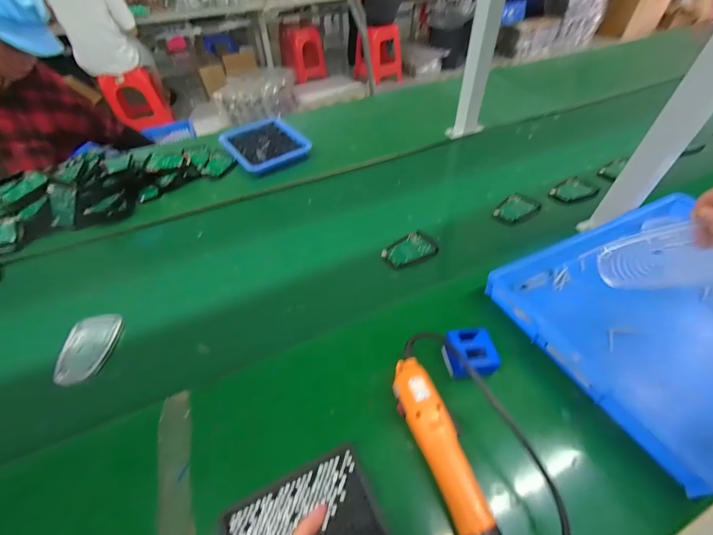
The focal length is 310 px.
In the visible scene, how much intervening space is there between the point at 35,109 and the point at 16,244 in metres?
0.649

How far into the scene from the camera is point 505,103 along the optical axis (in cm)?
119.4

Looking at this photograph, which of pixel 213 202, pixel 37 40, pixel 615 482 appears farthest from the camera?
pixel 37 40

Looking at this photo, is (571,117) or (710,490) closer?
(710,490)

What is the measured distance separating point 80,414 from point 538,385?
1.962 ft

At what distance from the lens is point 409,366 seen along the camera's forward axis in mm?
367

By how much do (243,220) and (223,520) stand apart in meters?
0.485

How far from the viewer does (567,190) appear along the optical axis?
640 millimetres

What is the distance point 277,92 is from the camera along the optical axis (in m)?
2.382

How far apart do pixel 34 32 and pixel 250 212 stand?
0.759 meters

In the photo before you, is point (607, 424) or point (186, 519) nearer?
point (186, 519)

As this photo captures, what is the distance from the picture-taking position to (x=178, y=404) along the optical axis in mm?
380

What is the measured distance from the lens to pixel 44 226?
622mm

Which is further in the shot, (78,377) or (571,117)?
(571,117)

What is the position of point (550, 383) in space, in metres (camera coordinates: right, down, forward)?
(0.242, 0.145, 0.386)

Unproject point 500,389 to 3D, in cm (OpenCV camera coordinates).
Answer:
(19.2, 16.2, 41.1)

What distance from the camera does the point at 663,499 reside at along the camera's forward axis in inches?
11.42

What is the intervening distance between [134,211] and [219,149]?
0.254 m

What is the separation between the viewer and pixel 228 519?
290 mm

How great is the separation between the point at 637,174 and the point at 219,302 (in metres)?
0.690

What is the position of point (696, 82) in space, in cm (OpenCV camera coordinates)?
(42.8, -23.3, 38.9)

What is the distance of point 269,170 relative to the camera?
74.5 cm

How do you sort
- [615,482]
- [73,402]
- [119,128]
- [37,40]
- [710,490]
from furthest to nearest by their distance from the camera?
[119,128]
[37,40]
[73,402]
[615,482]
[710,490]
